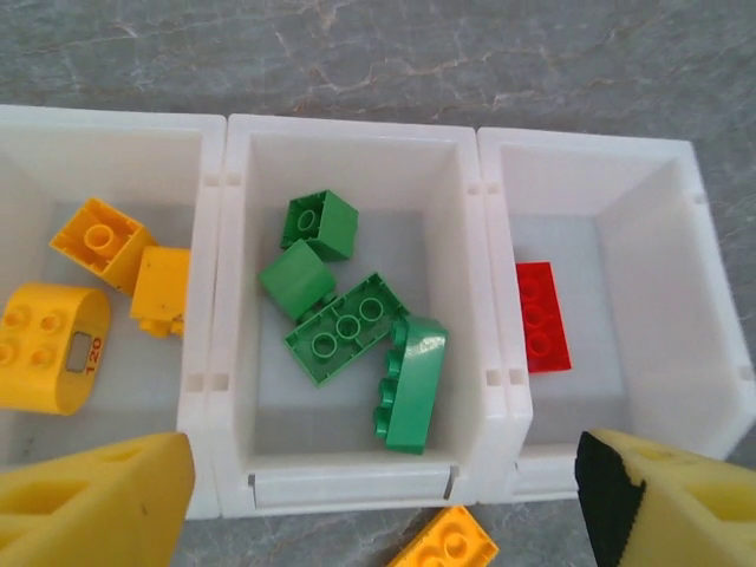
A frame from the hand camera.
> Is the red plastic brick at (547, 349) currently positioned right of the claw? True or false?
true
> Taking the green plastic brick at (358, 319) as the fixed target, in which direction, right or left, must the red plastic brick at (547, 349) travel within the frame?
left
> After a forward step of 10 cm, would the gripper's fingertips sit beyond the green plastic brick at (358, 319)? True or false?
false
